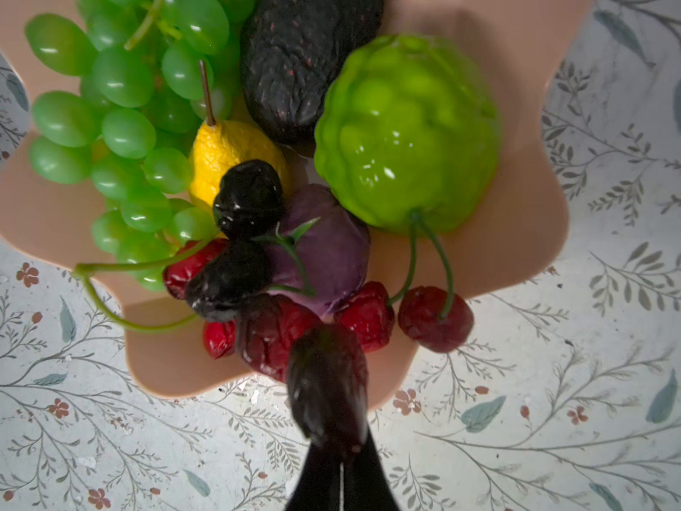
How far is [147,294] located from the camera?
0.15 m

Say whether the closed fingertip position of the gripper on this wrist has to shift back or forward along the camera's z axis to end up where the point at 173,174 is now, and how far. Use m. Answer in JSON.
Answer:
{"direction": "forward", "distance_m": 0.027}

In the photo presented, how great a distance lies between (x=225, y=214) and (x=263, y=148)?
43 mm

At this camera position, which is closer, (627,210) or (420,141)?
(420,141)

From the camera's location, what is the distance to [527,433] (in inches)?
7.49

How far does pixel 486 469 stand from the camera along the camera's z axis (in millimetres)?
196

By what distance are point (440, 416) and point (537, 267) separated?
0.426 ft

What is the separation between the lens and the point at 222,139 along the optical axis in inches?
4.62

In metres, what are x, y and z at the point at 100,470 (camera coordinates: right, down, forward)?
(-0.184, 0.155, 0.225)

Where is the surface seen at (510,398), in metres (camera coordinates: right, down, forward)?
(0.111, 0.088, 0.188)

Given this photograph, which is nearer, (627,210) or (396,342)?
(396,342)

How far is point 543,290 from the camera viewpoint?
17.6 centimetres

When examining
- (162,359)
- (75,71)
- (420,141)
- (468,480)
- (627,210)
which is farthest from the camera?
(468,480)

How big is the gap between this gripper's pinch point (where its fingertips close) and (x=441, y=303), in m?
0.05

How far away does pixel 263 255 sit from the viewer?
10.3 cm

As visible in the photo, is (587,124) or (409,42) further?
(587,124)

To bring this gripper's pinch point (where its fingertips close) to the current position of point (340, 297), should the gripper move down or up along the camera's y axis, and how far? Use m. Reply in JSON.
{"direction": "up", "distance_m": 0.032}

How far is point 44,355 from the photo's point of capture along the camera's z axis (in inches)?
8.43

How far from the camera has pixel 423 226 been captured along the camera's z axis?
0.325 feet

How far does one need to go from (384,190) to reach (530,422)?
19.1 centimetres

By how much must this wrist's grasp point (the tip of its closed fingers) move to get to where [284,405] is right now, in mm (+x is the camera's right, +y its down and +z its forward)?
(-39, 49, 108)

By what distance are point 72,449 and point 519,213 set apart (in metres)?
0.34

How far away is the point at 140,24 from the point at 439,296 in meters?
0.15

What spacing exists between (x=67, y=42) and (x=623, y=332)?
1.008 ft

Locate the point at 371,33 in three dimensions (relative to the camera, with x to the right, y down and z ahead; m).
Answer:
(0.013, -0.090, 0.123)

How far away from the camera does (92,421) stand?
0.22 meters

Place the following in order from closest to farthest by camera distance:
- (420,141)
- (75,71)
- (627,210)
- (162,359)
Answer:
(420,141)
(75,71)
(162,359)
(627,210)
